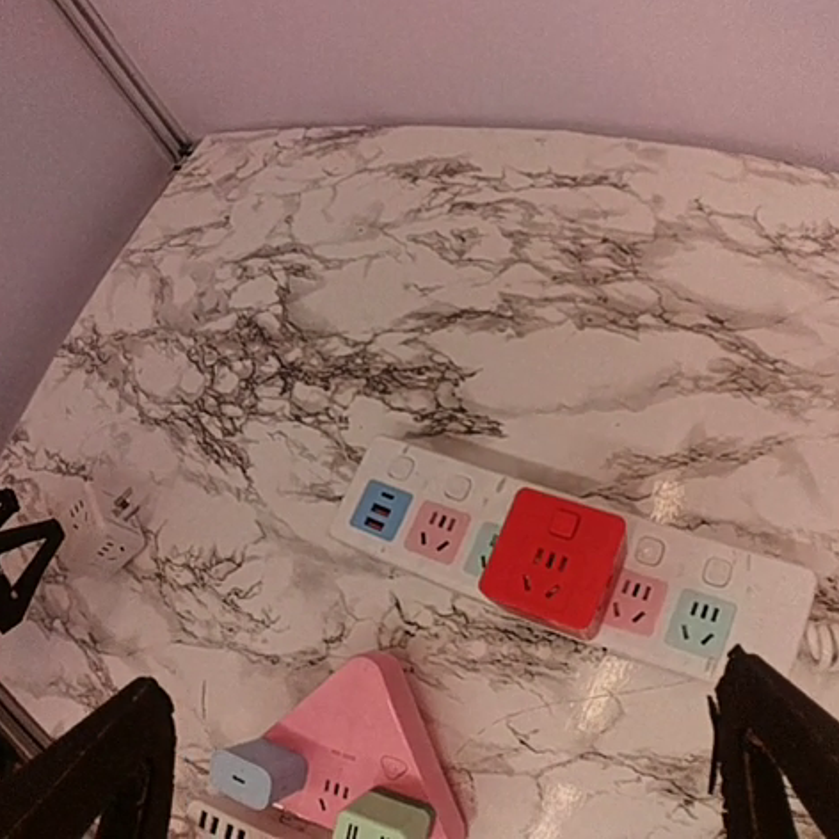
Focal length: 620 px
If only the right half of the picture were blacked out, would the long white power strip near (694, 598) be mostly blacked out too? Yes.
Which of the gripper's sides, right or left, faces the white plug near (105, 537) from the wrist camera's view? Left.
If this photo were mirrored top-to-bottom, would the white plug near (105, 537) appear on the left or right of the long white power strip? Left.
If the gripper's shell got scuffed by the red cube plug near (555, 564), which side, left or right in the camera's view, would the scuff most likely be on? Right.
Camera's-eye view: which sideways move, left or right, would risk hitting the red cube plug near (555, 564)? Right.
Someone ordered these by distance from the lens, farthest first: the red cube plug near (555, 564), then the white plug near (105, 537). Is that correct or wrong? Wrong.
